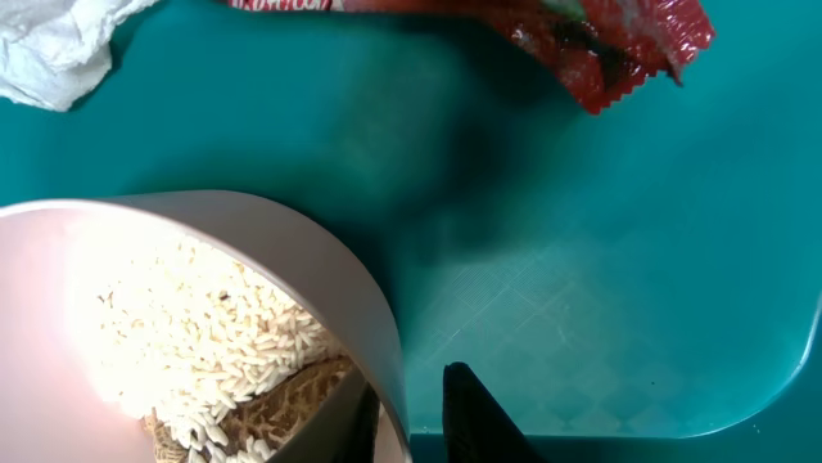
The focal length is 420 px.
Prompt: If the gripper stays where it is, which is closer to its fingertips, the white bowl @ (64, 236) or the tissue?
Response: The white bowl

Prompt: Compared with the gripper, is the rice farther left? True or false?
Response: True

Prompt: Does the rice need to move down or up in the image so that it reaches the white bowl @ (64, 236)?
Response: Up

